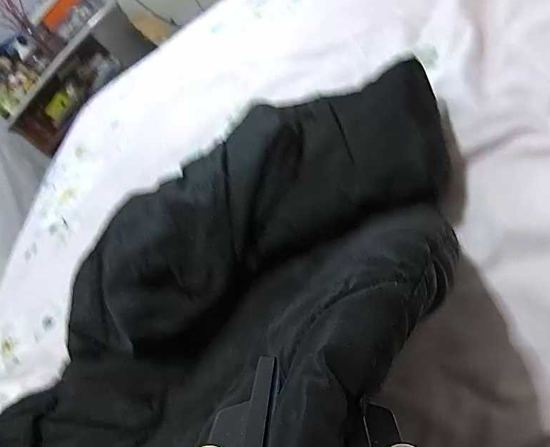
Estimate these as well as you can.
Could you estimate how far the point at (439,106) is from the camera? Its depth is about 38.0cm.
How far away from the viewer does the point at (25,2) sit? It's roughly 174.6cm from the lens.
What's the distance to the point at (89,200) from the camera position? Close to 83.3cm.
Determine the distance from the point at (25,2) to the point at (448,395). It comes to 239.4cm.
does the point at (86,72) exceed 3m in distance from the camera No.
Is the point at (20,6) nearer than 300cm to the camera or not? Yes.
